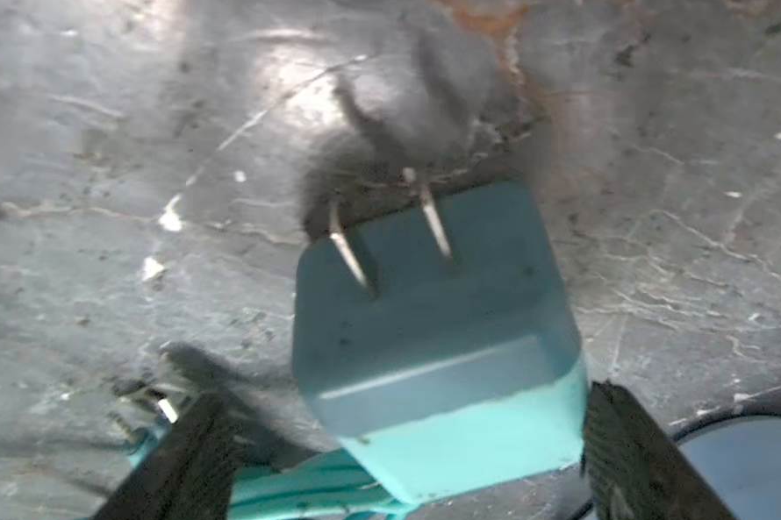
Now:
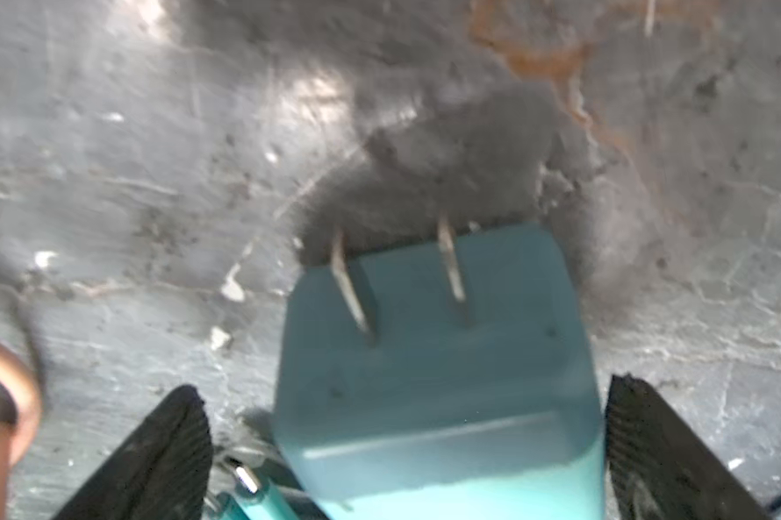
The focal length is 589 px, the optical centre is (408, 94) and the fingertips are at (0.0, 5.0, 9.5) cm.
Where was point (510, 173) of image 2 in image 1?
[446, 122]
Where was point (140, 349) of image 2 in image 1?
[69, 276]
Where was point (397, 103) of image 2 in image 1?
[348, 45]
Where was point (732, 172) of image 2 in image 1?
[639, 137]
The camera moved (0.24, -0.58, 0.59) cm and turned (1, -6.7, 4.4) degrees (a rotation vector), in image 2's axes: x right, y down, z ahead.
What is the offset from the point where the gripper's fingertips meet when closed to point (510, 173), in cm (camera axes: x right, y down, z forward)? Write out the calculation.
Same point in image 1: (446, 122)
Lens distortion: small
Without the rotation = (446, 122) rotated by (-1, 6.7, -4.4) degrees = (518, 127)
Disparity in y = 127 - 173 = -46 px
Pixels from centre = 127 - 94 = 33 px
Depth = (focal length * move down - pixels from centre * move ahead) / disparity = (589 * (-0.58) - 33 * 0.59) / (-46) = (-341.62 - 19.47) / (-46) = -361.09 / (-46) = 7.8 cm
Right of the camera = (x - centre x) * depth / focal length = (510 - 408) * 7.8 / 589 = 1.4 cm
Down from the camera = (y - centre y) * depth / focal length = (173 - 94) * 7.8 / 589 = 1.0 cm
Offset = (right, down, depth) - fingertips = (1.4, 1.0, 7.8) - (0.0, 5.0, 9.5) = (1.4, -4.0, -1.7) cm
Between the fingers? no
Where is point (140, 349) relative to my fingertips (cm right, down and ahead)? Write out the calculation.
Same point in image 1: (69, 276)
Lens distortion: small, but non-square pixels can throw off triangulation
Depth by eye: about 10.2 cm
Right of the camera: about -4.6 cm
Down from the camera: about 4.1 cm
Offset = (right, down, depth) - fingertips = (-4.6, 4.1, 10.2) - (0.0, 5.0, 9.5) = (-4.6, -0.9, 0.7) cm
Between the fingers? maybe
